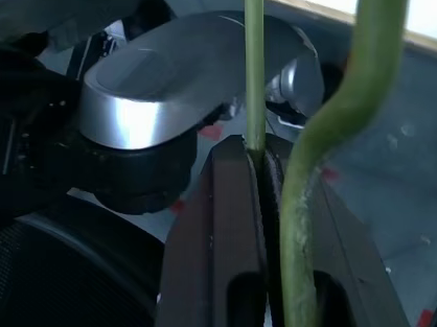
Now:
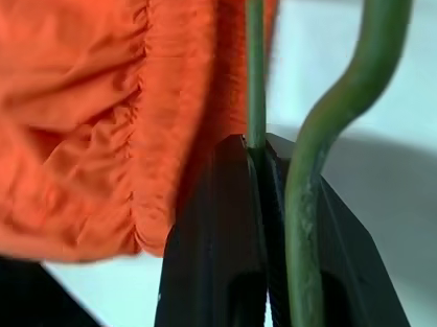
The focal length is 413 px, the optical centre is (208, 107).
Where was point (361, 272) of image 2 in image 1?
on the gripper
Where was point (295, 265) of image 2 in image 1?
on the gripper
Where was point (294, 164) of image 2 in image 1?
on the gripper
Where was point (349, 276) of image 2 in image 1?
on the gripper
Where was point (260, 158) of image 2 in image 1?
on the gripper
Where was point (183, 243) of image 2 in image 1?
on the gripper
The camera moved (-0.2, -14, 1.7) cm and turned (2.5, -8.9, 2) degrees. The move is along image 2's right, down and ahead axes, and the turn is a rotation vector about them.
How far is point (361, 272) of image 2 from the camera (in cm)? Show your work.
Match in image 1: it moves with the camera, so can't triangulate
Estimated depth: about 6.1 cm
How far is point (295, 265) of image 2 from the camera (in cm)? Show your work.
Match in image 1: it moves with the camera, so can't triangulate
Estimated depth: about 6.1 cm
